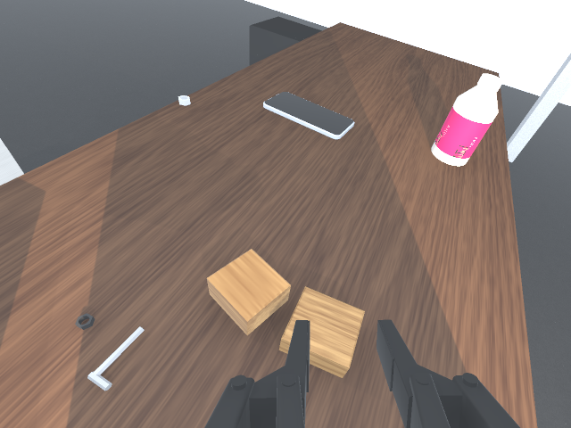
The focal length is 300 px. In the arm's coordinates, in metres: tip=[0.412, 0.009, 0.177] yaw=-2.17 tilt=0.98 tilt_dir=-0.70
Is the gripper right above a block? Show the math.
Block: at (326, 331)
Spot straight below the gripper: (305, 402)
Error right in the image ≈ 0.011 m
Error up in the image ≈ 0.043 m
Image right, in the arm's axes = (cos(yaw), sin(yaw)) = (cos(-2.17), sin(-2.17)) = (-0.564, -0.826)
Image up, in the arm's axes = (-sin(yaw), cos(yaw)) = (0.826, -0.564)
Move = error right × image right + error up × image up = 0.011 × (-0.564, -0.826) + 0.043 × (0.826, -0.564) = (0.029, -0.033) m
Target = tip + move = (0.412, 0.009) + (0.029, -0.033) = (0.441, -0.024) m
Length of the move = √(0.029² + (-0.033)²) = 0.044 m
Lined up (within 0.02 m)? 0.044 ≥ 0.02, so no
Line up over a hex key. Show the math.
Hex key: at (96, 374)
Spot straight below the gripper: (305, 402)
Error right in the image ≈ -0.145 m
Error up in the image ≈ 0.014 m
Image right, in the arm's axes = (cos(yaw), sin(yaw)) = (cos(-2.17), sin(-2.17)) = (-0.564, -0.826)
Image up, in the arm's axes = (-sin(yaw), cos(yaw)) = (0.826, -0.564)
Move = error right × image right + error up × image up = -0.145 × (-0.564, -0.826) + 0.014 × (0.826, -0.564) = (0.093, 0.112) m
Target = tip + move = (0.412, 0.009) + (0.093, 0.112) = (0.505, 0.121) m
Length of the move = √(0.093² + 0.112²) = 0.146 m
Lined up to begin with (within 0.02 m)? 0.146 ≥ 0.02, so no
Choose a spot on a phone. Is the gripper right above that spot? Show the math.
Phone: at (310, 115)
Spot straight below the gripper: (305, 402)
Error right in the image ≈ -0.004 m
Error up in the image ≈ 0.416 m
Image right, in the arm's axes = (cos(yaw), sin(yaw)) = (cos(-2.17), sin(-2.17)) = (-0.564, -0.826)
Image up, in the arm's axes = (-sin(yaw), cos(yaw)) = (0.826, -0.564)
Move = error right × image right + error up × image up = -0.004 × (-0.564, -0.826) + 0.416 × (0.826, -0.564) = (0.346, -0.231) m
Target = tip + move = (0.412, 0.009) + (0.346, -0.231) = (0.758, -0.222) m
Length of the move = √(0.346² + (-0.231)²) = 0.416 m
Lined up (within 0.02 m)? 0.416 ≥ 0.02, so no
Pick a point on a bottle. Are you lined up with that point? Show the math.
Bottle: at (467, 121)
Spot straight below the gripper: (305, 402)
Error right in the image ≈ 0.221 m
Error up in the image ≈ 0.345 m
Image right, in the arm's axes = (cos(yaw), sin(yaw)) = (cos(-2.17), sin(-2.17)) = (-0.564, -0.826)
Image up, in the arm's axes = (-sin(yaw), cos(yaw)) = (0.826, -0.564)
Move = error right × image right + error up × image up = 0.221 × (-0.564, -0.826) + 0.345 × (0.826, -0.564) = (0.160, -0.377) m
Target = tip + move = (0.412, 0.009) + (0.160, -0.377) = (0.572, -0.368) m
Length of the move = √(0.160² + (-0.377)²) = 0.410 m
Lined up (within 0.02 m)? 0.410 ≥ 0.02, so no
